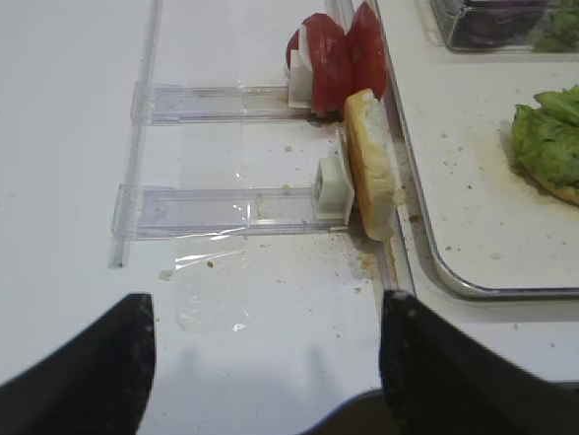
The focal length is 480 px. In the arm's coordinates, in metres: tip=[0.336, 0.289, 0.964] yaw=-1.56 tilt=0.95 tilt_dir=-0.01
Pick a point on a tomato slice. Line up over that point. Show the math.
Tomato slice: pixel (365, 44)
Spot straight below the gripper: (256, 433)
Gap right in the image ≈ 0.076 m
Gap up in the image ≈ 0.241 m
Image right, in the arm's axes = (cos(yaw), sin(yaw)) = (cos(-1.56), sin(-1.56)) = (0.011, -1.000)
Image up, in the arm's axes = (-sin(yaw), cos(yaw)) = (1.000, 0.011)
Move = gap right * image right + gap up * image up = 0.076 * (0.011, -1.000) + 0.241 * (1.000, 0.011) = (0.242, -0.073) m
Goal = tip + move = (0.336, 0.289) + (0.242, -0.073) = (0.578, 0.216) m
Distance to move = sqrt(0.242^2 + (-0.073)^2) = 0.253 m
Lined up before moving (within 0.02 m)? 0.253 >= 0.02, so no
